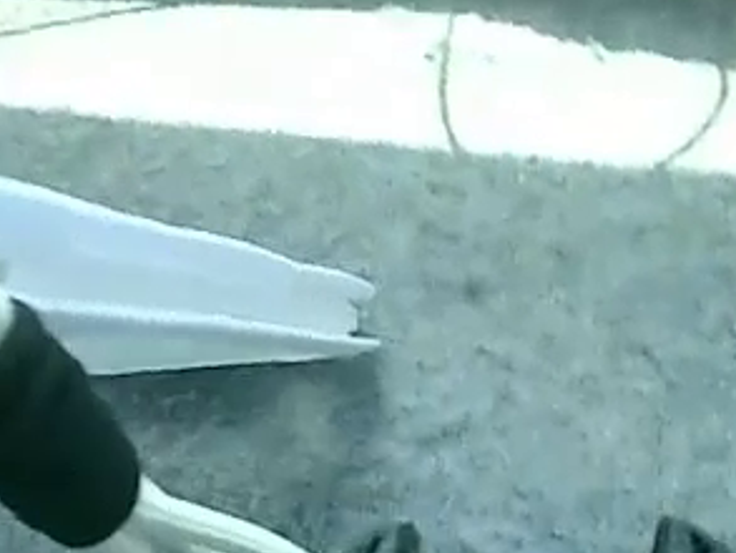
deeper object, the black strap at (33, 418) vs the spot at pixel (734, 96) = spot at pixel (734, 96)
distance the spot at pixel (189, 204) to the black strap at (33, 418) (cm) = 24.8
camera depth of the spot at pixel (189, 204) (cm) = 38.5
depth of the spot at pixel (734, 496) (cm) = 28.4
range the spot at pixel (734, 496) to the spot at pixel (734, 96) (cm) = 14.2
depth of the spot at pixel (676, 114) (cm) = 36.4
